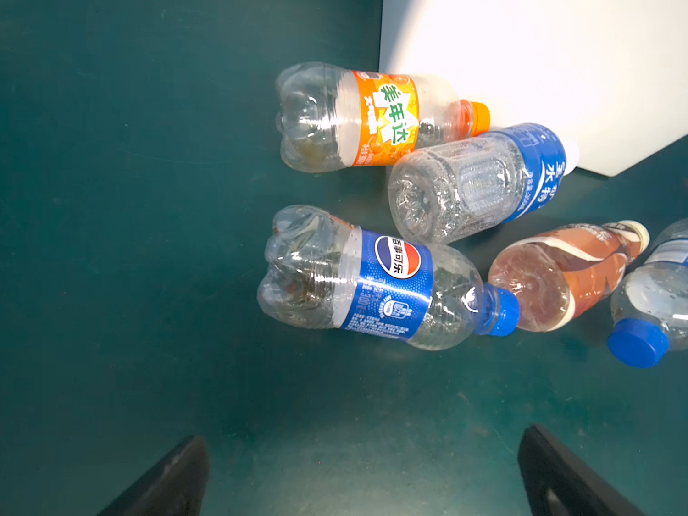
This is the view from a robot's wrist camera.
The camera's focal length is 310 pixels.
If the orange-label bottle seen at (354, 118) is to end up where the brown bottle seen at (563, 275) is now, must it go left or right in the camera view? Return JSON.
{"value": "right"}
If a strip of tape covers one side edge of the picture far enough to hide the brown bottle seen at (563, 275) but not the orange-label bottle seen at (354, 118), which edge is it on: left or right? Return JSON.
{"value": "right"}
